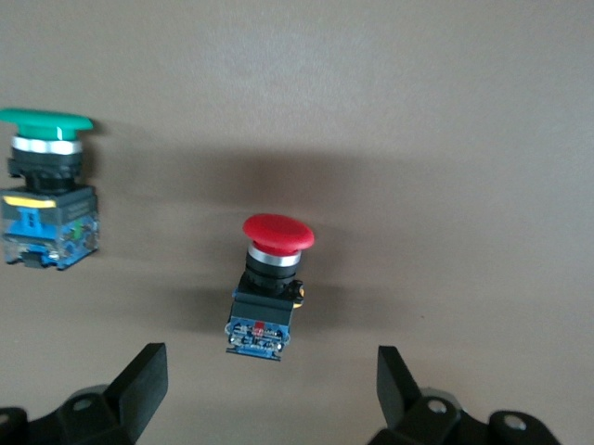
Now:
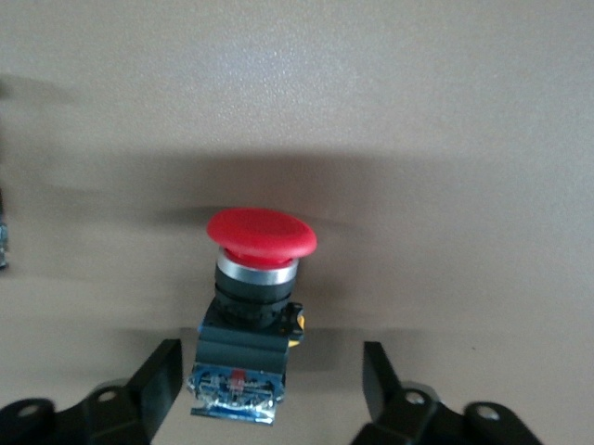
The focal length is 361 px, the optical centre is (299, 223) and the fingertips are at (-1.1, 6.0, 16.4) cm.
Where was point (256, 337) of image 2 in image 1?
[272, 300]
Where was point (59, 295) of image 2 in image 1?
[132, 270]
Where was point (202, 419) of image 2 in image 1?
[233, 355]
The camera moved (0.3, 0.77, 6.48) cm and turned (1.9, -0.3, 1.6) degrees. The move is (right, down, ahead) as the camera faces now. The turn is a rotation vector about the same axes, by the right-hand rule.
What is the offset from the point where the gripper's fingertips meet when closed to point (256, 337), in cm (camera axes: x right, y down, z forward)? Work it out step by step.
Same point in image 1: (272, 300)
Lens distortion: small
Without the rotation = (272, 300) rotated by (-1.9, 0.3, -1.6) degrees = (276, 313)
Shift in y = 313 - 337 = -24 px
Pixels from centre = 313 - 223 = 90 px
Depth = (focal length · move down - pixels from centre · move ahead) / shift = (361 · 0.77 - 90 · 6.48) / (-24) = (277.97 - 583.2) / (-24) = -305.23 / (-24) = 12.7 cm
Right of the camera = (x - centre x) · depth / focal length = (256 - 299) · 12.7 / 361 = -1.5 cm
Down from the camera = (y - centre y) · depth / focal length = (337 - 223) · 12.7 / 361 = 4.0 cm
From the fingertips = (right, down, depth) - fingertips = (-1.5, 4.0, 12.7) - (-1.1, 6.0, 16.4) = (-0.4, -2.0, -3.7) cm
Would closing now pinch that exact spot? no
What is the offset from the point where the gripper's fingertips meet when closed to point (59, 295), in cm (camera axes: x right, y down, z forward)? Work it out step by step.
Same point in image 1: (132, 270)
Lens distortion: small
Without the rotation = (132, 270) rotated by (-1.9, 0.3, -1.6) degrees = (135, 287)
Shift in x = 135 - 59 = 76 px
Pixels from centre = 135 - 299 = -164 px
Depth = (focal length · move right - pixels from centre · move ahead) / shift = (361 · 0.3 - (-164) · 6.48) / 76 = (108.3 - (-1062.72)) / 76 = 1171.02 / 76 = 15.4 cm
Right of the camera ≈ -10.4 cm
Down from the camera ≈ 3.1 cm
From the fingertips = (right, down, depth) - fingertips = (-10.4, 3.1, 15.4) - (-1.1, 6.0, 16.4) = (-9.3, -2.9, -1.0) cm
Would closing now pinch that exact spot? no
